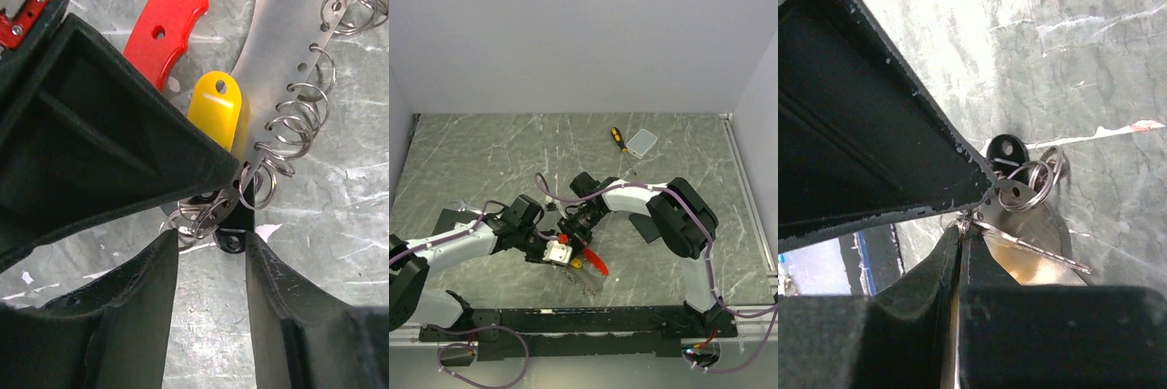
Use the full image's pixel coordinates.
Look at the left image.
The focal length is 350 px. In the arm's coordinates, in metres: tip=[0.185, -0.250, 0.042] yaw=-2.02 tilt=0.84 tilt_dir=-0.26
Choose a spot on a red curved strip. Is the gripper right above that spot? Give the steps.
Red curved strip: at (163, 36)
Going straight down, the gripper lands at: (224, 228)
Offset right in the image ~ -0.032 m
Offset up in the image ~ 0.094 m
Image right, in the arm's axes = (cos(yaw), sin(yaw)) = (cos(-2.02), sin(-2.02)) = (-0.434, -0.901)
Image up, in the arm's axes = (-sin(yaw), cos(yaw)) = (0.901, -0.434)
Move = offset right * image right + offset up * image up = -0.032 * (-0.434, -0.901) + 0.094 * (0.901, -0.434) = (0.099, -0.012) m
New position = tip + move = (0.185, -0.250) + (0.099, -0.012) = (0.284, -0.262) m
Length of the move = sqrt(0.099**2 + (-0.012)**2) = 0.100 m
Lined up (within 0.02 m)? 0.100 >= 0.02, so no
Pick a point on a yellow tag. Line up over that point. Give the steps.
Yellow tag: at (215, 99)
Going straight down, the gripper lands at: (224, 228)
Offset right in the image ~ 0.000 m
Offset up in the image ~ 0.059 m
Image right, in the arm's axes = (cos(yaw), sin(yaw)) = (cos(-2.02), sin(-2.02)) = (-0.434, -0.901)
Image up, in the arm's axes = (-sin(yaw), cos(yaw)) = (0.901, -0.434)
Move = offset right * image right + offset up * image up = 0.000 * (-0.434, -0.901) + 0.059 * (0.901, -0.434) = (0.053, -0.026) m
New position = tip + move = (0.185, -0.250) + (0.053, -0.026) = (0.238, -0.276) m
Length of the move = sqrt(0.053**2 + (-0.026)**2) = 0.059 m
Already lined up (within 0.02 m)? 0.059 >= 0.02, so no
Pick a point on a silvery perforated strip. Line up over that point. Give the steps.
Silvery perforated strip: at (280, 61)
Going straight down, the gripper lands at: (224, 228)
Offset right in the image ~ 0.026 m
Offset up in the image ~ 0.081 m
Image right, in the arm's axes = (cos(yaw), sin(yaw)) = (cos(-2.02), sin(-2.02)) = (-0.434, -0.901)
Image up, in the arm's axes = (-sin(yaw), cos(yaw)) = (0.901, -0.434)
Move = offset right * image right + offset up * image up = 0.026 * (-0.434, -0.901) + 0.081 * (0.901, -0.434) = (0.062, -0.059) m
New position = tip + move = (0.185, -0.250) + (0.062, -0.059) = (0.247, -0.309) m
Length of the move = sqrt(0.062**2 + (-0.059)**2) = 0.086 m
Already lined up (within 0.02 m)? 0.086 >= 0.02, so no
